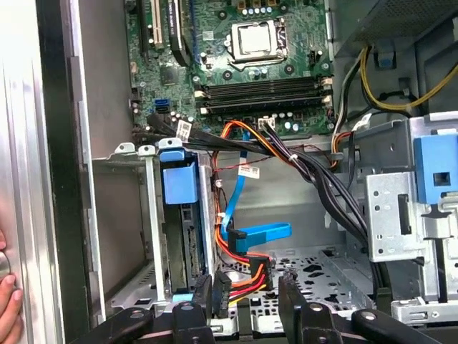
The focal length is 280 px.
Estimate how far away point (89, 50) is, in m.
0.26
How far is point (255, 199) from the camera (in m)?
0.36
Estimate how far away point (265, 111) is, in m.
0.34
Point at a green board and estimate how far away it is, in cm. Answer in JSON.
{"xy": [159, 78], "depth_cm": 34.7}
